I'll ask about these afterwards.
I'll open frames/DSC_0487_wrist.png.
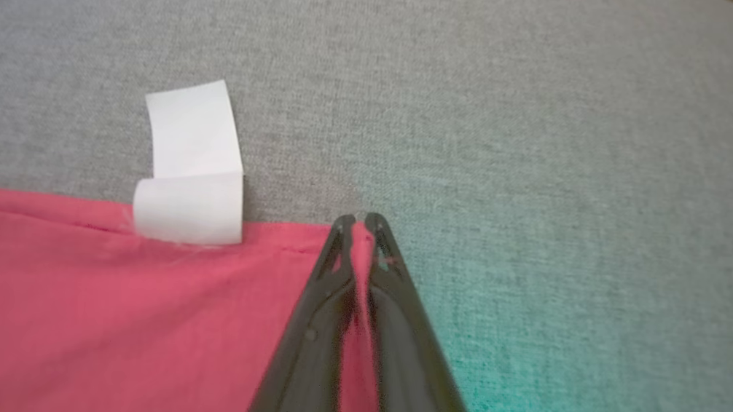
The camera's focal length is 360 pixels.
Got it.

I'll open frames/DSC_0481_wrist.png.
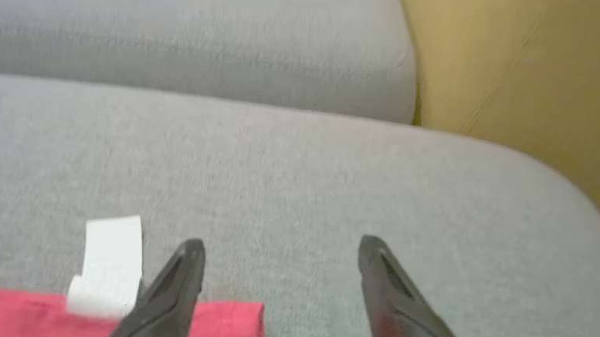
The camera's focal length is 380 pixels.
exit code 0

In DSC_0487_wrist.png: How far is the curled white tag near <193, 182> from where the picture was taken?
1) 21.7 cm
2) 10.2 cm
2)
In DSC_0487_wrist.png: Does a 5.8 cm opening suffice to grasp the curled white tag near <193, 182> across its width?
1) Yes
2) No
1)
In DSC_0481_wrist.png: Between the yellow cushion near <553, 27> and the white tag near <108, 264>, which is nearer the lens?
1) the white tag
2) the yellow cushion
1)
